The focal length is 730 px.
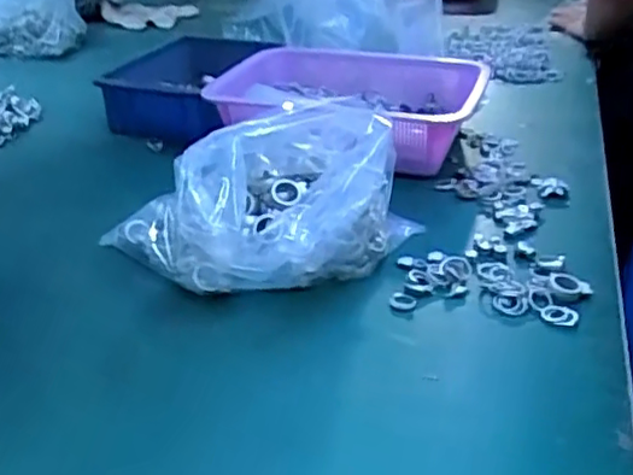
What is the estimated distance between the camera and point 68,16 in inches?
50.30

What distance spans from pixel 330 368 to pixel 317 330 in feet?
0.142

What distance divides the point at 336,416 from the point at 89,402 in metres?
0.172

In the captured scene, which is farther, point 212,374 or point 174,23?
point 174,23

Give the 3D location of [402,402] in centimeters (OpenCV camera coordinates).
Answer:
(5.8, 11.1, 49.7)

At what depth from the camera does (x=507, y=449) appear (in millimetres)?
467

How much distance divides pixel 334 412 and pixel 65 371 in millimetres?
200

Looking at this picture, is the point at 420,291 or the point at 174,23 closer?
the point at 420,291

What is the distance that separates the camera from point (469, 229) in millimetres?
711

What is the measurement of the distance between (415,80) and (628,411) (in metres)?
0.589

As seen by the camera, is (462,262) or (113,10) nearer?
(462,262)

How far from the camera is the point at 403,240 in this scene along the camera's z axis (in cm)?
68.1

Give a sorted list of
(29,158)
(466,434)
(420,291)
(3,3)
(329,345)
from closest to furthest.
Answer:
(466,434)
(329,345)
(420,291)
(29,158)
(3,3)

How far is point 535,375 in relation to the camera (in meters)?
0.524

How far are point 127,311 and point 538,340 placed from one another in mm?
326

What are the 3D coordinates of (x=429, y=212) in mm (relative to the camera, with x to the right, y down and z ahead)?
(114, -25, 740)

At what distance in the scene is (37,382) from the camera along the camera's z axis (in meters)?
0.526

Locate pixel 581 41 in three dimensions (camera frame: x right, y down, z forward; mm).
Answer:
(433, -320, 1205)

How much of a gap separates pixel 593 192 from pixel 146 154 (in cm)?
51.9

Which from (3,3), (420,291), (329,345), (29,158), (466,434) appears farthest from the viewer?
(3,3)

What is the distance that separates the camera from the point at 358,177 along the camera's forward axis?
614mm

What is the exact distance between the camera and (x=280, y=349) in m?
0.543

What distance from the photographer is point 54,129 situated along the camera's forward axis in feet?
3.189
